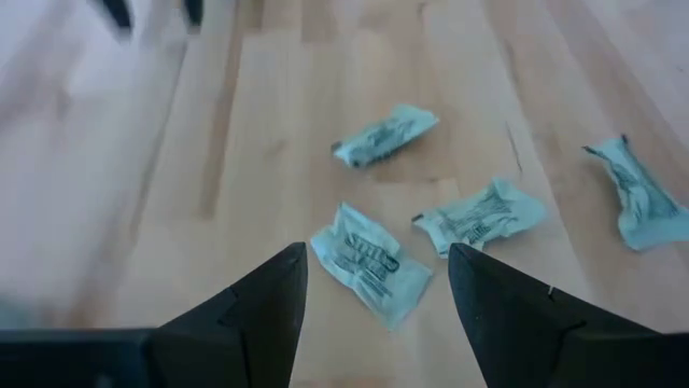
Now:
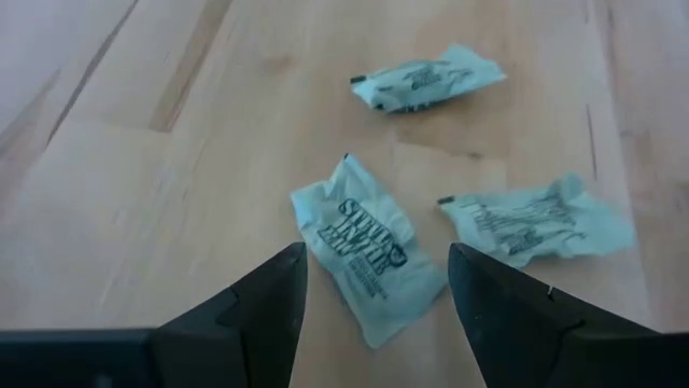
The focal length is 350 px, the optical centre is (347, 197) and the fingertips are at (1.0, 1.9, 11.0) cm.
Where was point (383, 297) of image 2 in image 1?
[389, 295]
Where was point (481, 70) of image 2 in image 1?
[422, 119]
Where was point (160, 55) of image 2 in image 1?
[192, 161]
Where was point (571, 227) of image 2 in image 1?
[508, 215]
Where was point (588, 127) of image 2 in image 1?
[509, 139]
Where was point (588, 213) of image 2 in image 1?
[517, 203]
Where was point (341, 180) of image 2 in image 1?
[341, 222]
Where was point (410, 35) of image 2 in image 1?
[366, 102]
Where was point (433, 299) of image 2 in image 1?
[423, 289]
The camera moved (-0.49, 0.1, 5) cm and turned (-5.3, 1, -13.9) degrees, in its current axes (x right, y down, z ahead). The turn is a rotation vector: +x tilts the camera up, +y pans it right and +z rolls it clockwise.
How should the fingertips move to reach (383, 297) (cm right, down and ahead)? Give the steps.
Match in image 1: (389, 295)
Lens distortion: small
With the camera's turn undone = (389, 295) rotated by (5.3, -1, 13.9) degrees = (362, 267)
Disparity in y = 267 - 297 = -30 px
Pixels from centre = 267 - 197 = 70 px
Depth = (focal length * move down - pixels from centre * move ahead) / disparity = (350 * 0.1 - 70 * 5) / (-30) = (35 - 350) / (-30) = -315 / (-30) = 10.5 cm
Right of the camera = (x - centre x) * depth / focal length = (383 - 347) * 10.5 / 350 = 1.1 cm
Down from the camera = (y - centre y) * depth / focal length = (297 - 197) * 10.5 / 350 = 3.0 cm
From the fingertips = (right, down, depth) - fingertips = (1.1, 3.0, 10.5) - (1.0, 1.9, 11.0) = (0.1, 1.1, -0.5) cm
Would closing now pinch that exact spot? yes
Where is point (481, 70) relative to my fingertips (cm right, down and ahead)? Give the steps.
Match in image 1: (422, 119)
Lens distortion: small
With the camera's turn undone = (422, 119) rotated by (5.3, -1, 13.9) degrees = (438, 105)
Disparity in x = 438 - 481 = -43 px
Pixels from centre = 438 - 347 = 91 px
Depth = (focal length * move right - pixels from centre * move ahead) / disparity = (350 * (-0.49) - 91 * 5) / (-43) = (-171.5 - 455) / (-43) = -626.5 / (-43) = 14.6 cm
Right of the camera = (x - centre x) * depth / focal length = (481 - 347) * 14.6 / 350 = 5.6 cm
Down from the camera = (y - centre y) * depth / focal length = (70 - 197) * 14.6 / 350 = -5.3 cm
From the fingertips = (right, down, depth) - fingertips = (5.6, -5.3, 14.6) - (1.0, 1.9, 11.0) = (4.6, -7.2, 3.6) cm
Would closing now pinch that exact spot? no
